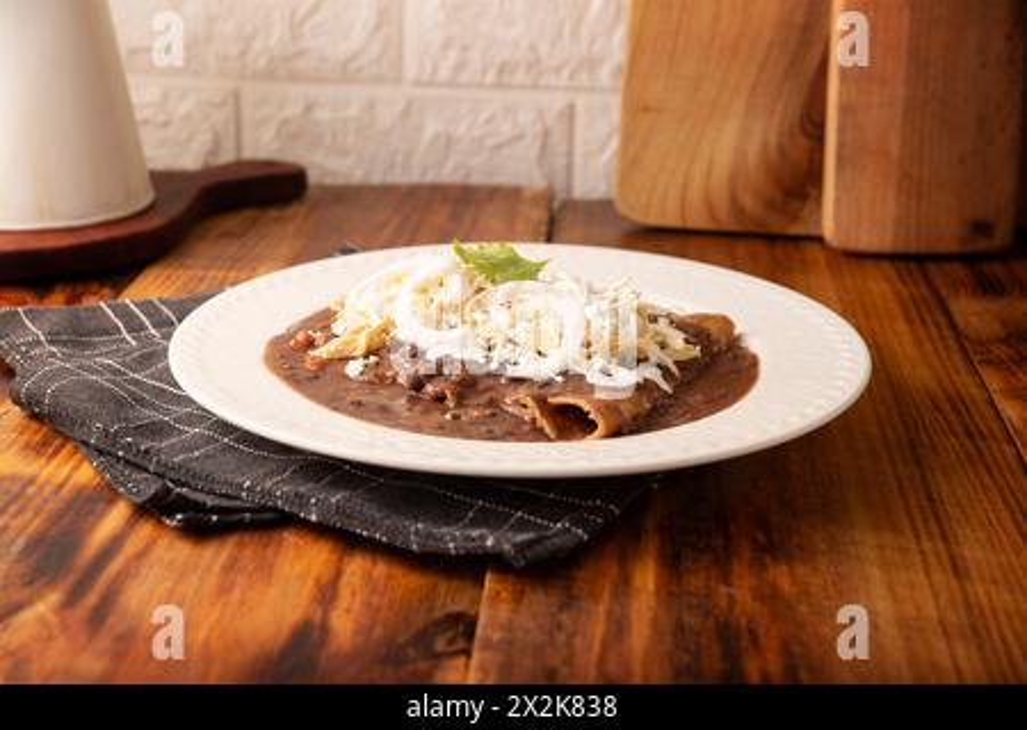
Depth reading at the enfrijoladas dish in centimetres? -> 89.0 centimeters from the camera.
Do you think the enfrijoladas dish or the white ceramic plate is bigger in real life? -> I think the white ceramic plate.
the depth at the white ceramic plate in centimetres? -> It's 84.1 centimeters away.
